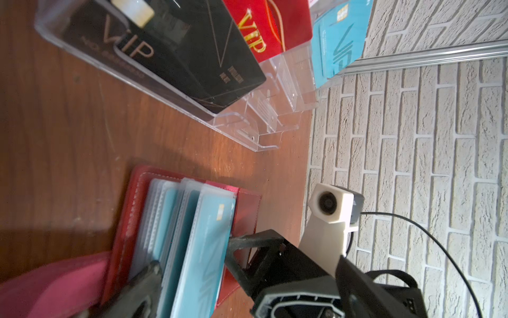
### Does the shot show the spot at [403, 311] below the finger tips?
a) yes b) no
a) yes

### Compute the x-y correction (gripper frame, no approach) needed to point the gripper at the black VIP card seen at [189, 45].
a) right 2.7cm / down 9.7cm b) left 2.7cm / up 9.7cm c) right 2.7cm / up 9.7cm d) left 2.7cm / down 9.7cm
b) left 2.7cm / up 9.7cm

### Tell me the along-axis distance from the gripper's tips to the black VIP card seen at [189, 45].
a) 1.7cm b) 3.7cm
b) 3.7cm

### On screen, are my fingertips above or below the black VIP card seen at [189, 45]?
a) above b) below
b) below

